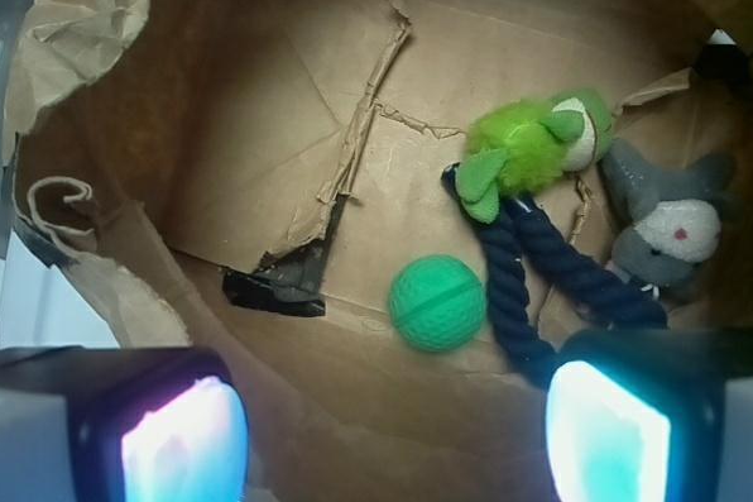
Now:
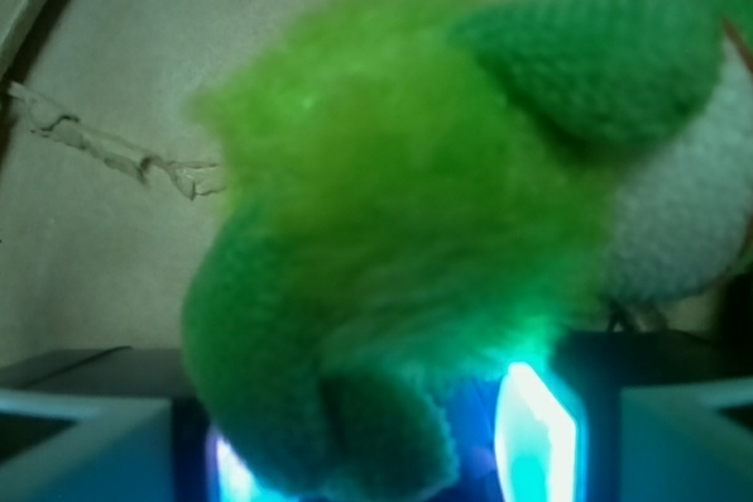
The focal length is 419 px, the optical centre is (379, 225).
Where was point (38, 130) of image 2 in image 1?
[385, 115]
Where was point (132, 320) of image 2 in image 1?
[420, 176]
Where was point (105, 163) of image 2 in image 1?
[409, 127]
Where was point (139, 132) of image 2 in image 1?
[421, 117]
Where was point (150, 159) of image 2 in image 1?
[426, 126]
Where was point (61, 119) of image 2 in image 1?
[395, 112]
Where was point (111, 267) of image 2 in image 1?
[413, 160]
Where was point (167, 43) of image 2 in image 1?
[428, 87]
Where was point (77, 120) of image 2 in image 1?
[399, 112]
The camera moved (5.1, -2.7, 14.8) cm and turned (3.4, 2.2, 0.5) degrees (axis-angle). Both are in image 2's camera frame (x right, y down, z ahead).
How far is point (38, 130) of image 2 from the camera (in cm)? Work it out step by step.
Same point in image 1: (385, 115)
Lens distortion: too large to triangulate
Depth ≈ 6.5 cm
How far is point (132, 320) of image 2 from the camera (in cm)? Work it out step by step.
Same point in image 1: (420, 176)
Lens distortion: too large to triangulate
Depth ≈ 6.4 cm
